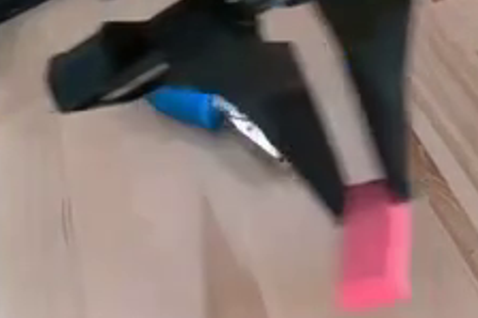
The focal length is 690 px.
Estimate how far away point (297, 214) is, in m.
0.326
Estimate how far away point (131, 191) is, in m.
0.370
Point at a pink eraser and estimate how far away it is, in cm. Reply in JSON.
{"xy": [378, 220], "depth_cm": 22.9}
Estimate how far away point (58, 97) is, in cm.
25.4
